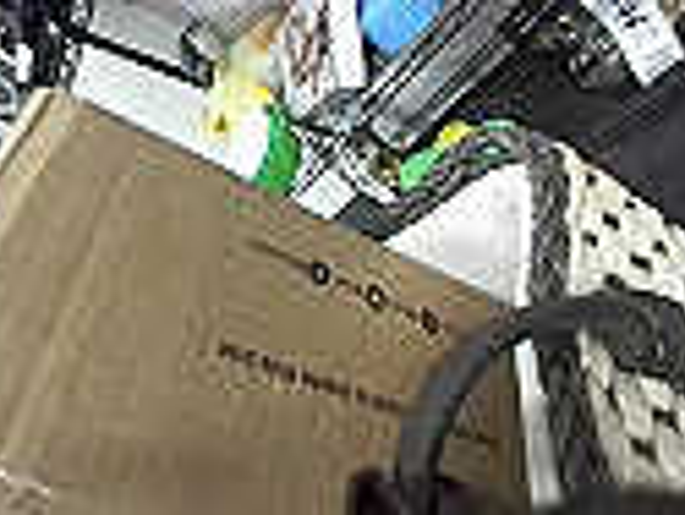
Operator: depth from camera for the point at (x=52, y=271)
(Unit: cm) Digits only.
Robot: 14.2
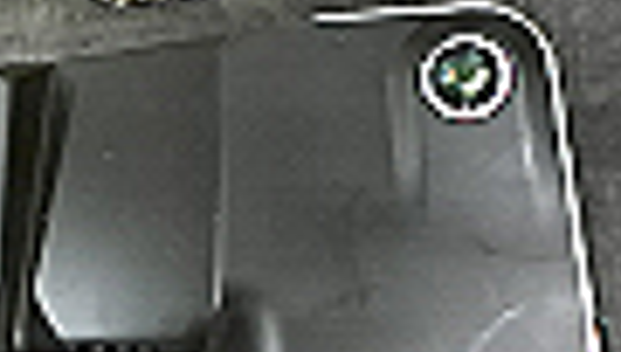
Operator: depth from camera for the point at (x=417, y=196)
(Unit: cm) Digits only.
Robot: 40.4
